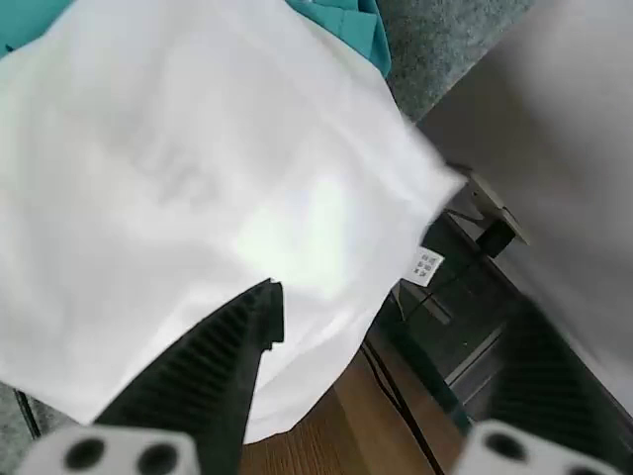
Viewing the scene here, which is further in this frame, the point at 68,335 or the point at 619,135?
the point at 619,135

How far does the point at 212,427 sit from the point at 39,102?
0.457ft

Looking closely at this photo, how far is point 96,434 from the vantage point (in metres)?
0.074

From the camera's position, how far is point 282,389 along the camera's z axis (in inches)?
8.62

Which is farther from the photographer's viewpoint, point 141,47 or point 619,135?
point 619,135

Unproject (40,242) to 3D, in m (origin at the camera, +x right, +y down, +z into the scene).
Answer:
(-0.103, 0.005, 0.173)

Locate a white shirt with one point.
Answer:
[189,189]

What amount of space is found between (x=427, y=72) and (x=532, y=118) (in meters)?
0.513

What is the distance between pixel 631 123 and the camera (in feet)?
1.736

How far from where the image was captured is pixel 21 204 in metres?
0.168

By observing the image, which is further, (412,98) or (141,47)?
(412,98)

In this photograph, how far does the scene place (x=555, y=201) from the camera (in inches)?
29.23

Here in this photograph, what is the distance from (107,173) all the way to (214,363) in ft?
0.343

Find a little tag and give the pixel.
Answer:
(427, 265)

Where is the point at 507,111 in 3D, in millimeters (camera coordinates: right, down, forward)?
(306, -186, 701)

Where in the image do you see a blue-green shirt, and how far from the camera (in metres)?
(346, 24), 0.198 metres

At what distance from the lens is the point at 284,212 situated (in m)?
0.188

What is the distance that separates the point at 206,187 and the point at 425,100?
134mm

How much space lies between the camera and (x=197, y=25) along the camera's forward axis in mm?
169

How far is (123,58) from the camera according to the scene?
0.164 m
